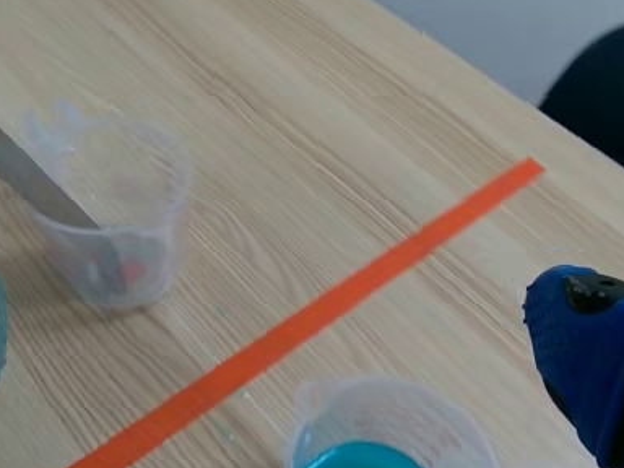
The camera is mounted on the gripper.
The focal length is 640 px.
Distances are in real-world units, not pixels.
how far away is the spot at pixel column 171, row 446 from the spot at pixel column 33, row 314

12.3 centimetres.

what depth is the spot at pixel column 148, row 459 at

33.8 centimetres.

Work out how far the spot at pixel column 33, row 314 is from the camera's viewpoint.

38.8 centimetres.

Depth reading at the spot at pixel column 376, row 312?

41.4 centimetres.

How far does the camera sit from the spot at pixel column 491, row 398?

38.2 centimetres.

How far from the camera would you say the spot at pixel column 171, row 446 is?

34.4 centimetres.

please estimate depth for the spot at pixel column 400, row 359

39.3 centimetres.

